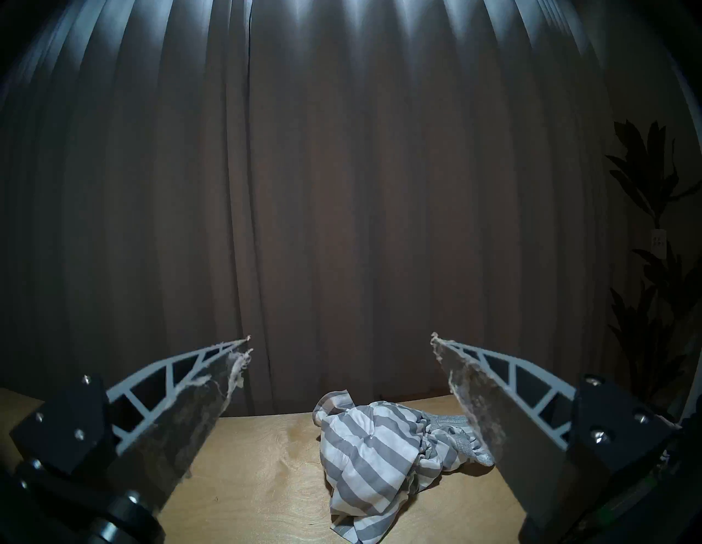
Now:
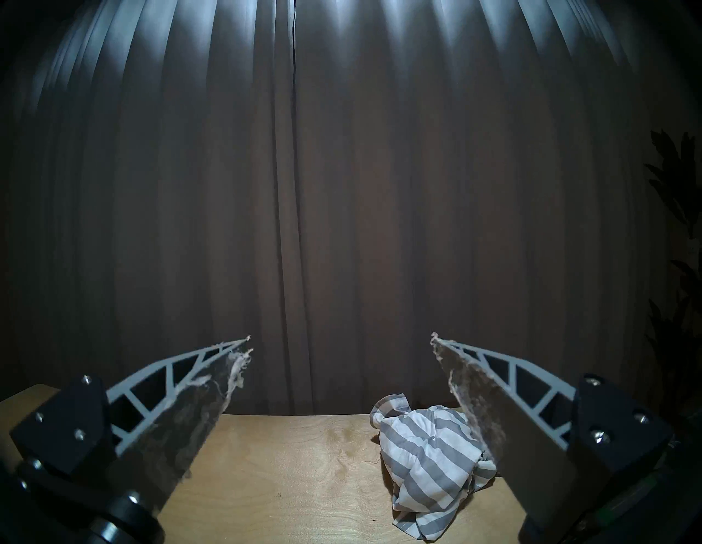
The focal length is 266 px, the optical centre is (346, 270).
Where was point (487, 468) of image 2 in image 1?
[430, 467]
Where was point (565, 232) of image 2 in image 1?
[521, 223]
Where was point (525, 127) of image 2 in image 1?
[482, 118]
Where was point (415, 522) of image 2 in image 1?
[353, 526]
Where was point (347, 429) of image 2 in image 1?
[292, 429]
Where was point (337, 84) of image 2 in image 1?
[292, 73]
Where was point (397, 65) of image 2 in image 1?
[353, 56]
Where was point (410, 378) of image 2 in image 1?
[371, 371]
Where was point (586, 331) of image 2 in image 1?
[546, 320]
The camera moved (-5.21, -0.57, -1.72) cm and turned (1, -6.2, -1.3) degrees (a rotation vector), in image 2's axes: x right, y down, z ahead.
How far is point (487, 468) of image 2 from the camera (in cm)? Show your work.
Match in image 1: (430, 467)
Lens distortion: too large to triangulate
Estimated depth ≈ 29.6 cm
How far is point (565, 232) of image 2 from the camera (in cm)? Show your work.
Match in image 1: (521, 223)
Lens distortion: too large to triangulate
Estimated depth ≈ 95.9 cm
